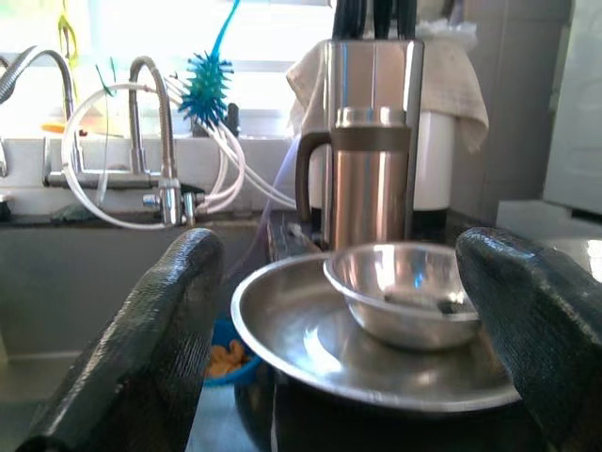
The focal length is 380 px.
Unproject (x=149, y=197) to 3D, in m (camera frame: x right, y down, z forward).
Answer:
(-0.180, -0.027, 0.443)

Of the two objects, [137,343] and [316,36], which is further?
[316,36]

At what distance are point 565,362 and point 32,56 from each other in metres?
0.603

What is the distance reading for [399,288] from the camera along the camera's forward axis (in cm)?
29.9

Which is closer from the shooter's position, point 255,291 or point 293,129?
point 255,291

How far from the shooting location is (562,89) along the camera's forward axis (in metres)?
0.527

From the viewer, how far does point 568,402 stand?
0.064m

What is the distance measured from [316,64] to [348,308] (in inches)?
14.56

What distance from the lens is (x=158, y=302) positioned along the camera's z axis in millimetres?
65

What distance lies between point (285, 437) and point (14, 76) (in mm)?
502

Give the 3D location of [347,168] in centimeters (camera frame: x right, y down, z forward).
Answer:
(4.6, -5.1, 36.9)

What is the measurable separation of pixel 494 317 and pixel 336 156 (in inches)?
12.07

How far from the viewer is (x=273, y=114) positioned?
2.359 feet

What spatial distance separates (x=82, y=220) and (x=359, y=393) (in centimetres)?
57.5

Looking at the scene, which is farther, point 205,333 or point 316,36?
point 316,36

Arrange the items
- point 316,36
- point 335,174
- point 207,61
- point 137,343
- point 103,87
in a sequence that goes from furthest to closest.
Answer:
point 316,36, point 103,87, point 207,61, point 335,174, point 137,343

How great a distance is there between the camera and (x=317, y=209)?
1.834ft

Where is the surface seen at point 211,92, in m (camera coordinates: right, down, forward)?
(-0.110, -0.156, 0.458)

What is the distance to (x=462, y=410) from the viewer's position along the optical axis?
161mm

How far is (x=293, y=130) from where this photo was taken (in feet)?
2.102

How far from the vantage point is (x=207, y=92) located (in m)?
0.458

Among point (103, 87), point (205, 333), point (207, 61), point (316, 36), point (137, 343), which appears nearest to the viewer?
point (137, 343)

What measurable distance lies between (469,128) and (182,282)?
1.836ft
